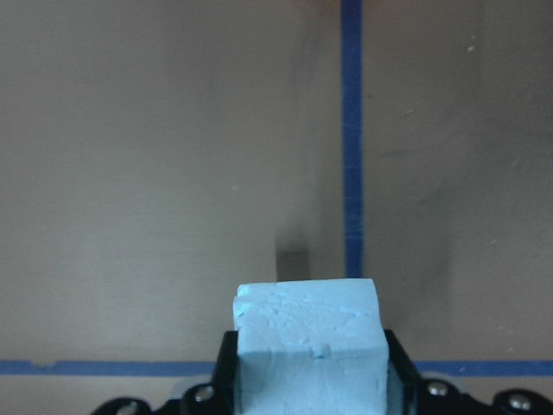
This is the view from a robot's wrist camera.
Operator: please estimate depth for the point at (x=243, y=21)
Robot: Approx. 19.0 cm
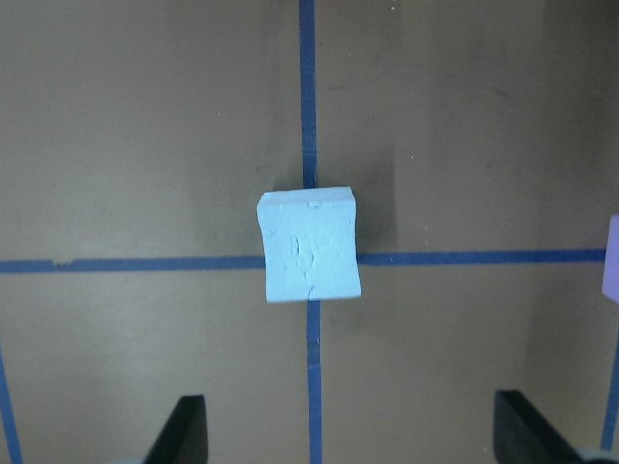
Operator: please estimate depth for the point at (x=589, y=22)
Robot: Approx. 30.4 cm
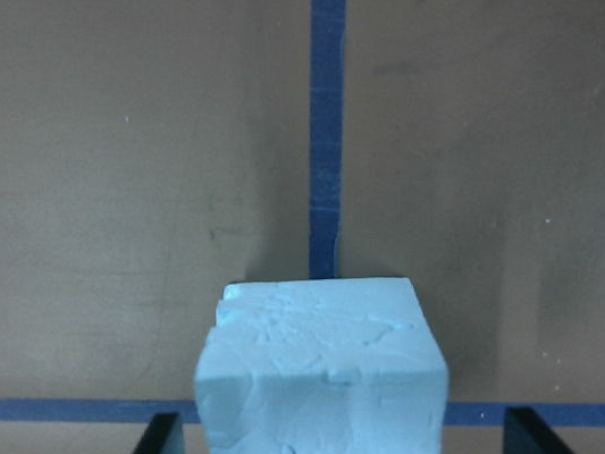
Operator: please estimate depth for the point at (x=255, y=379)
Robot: Approx. 12.1 cm
